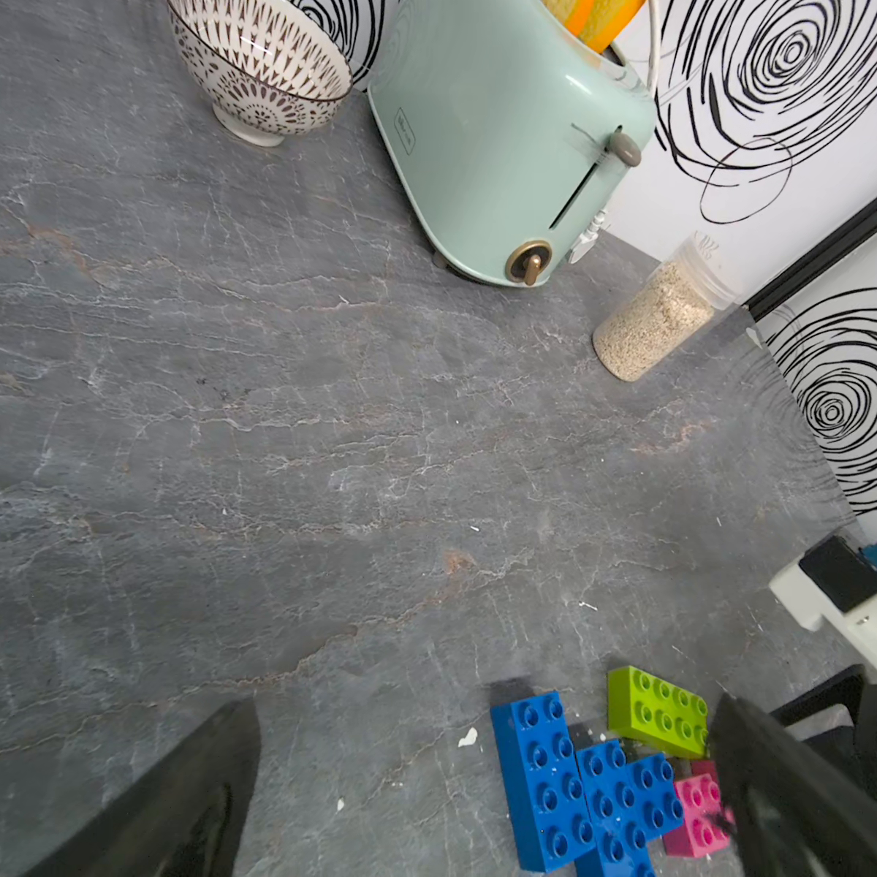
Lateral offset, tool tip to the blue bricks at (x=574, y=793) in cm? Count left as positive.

-4.3

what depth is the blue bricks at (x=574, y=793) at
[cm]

23.3

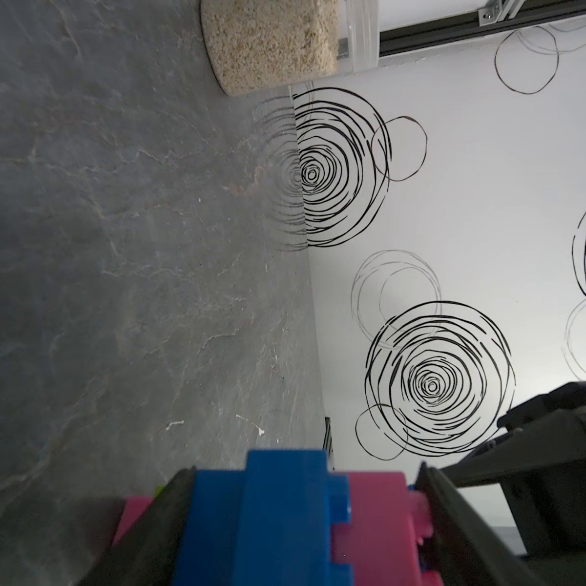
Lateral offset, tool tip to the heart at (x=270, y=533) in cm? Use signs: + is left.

0.7

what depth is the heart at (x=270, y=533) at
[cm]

6.4

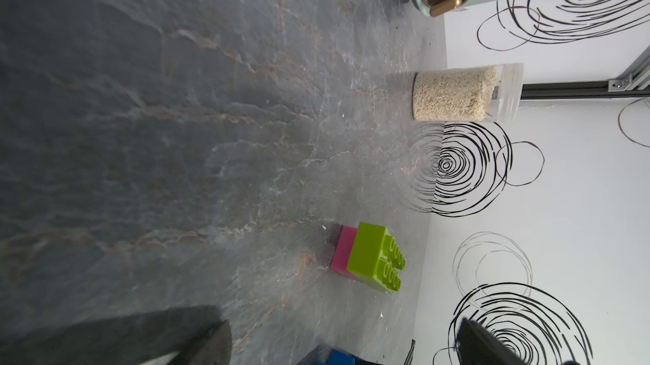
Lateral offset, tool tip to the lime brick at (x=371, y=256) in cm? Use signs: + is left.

-1.8

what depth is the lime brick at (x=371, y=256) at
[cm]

15.4

